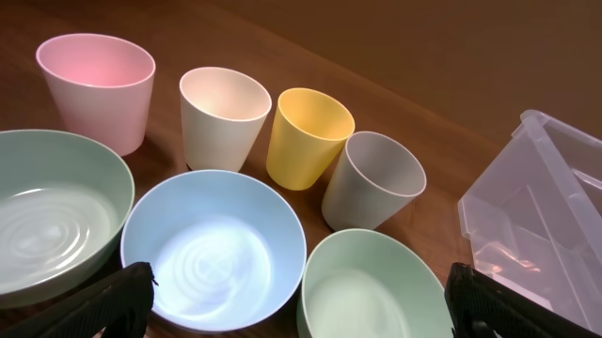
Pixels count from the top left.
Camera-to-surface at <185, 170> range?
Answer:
0.289 m
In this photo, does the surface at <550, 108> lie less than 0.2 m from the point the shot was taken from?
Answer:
no
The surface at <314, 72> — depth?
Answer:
0.527 m
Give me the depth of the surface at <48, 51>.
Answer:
0.220 m
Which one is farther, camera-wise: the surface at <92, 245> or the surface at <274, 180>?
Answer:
the surface at <274, 180>
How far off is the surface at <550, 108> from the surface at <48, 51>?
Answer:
0.686 m
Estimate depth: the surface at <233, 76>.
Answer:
0.279 m
